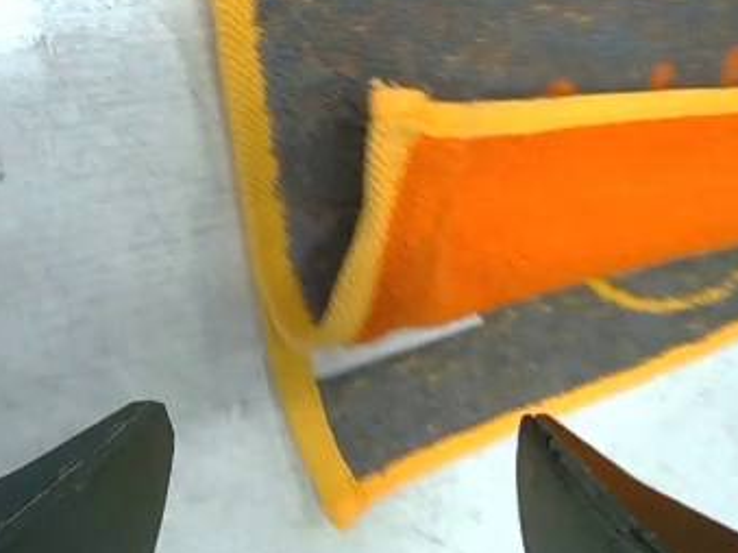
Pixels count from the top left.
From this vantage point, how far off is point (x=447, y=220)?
0.186 meters

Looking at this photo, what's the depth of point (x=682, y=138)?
0.218 meters

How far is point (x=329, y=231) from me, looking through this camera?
0.191 meters

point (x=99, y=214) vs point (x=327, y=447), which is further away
point (x=327, y=447)

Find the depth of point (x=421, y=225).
0.181 meters

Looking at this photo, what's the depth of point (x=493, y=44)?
0.201 meters

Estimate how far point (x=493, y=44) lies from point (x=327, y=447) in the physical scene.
0.102 meters

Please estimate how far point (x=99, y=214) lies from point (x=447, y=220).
0.072 meters

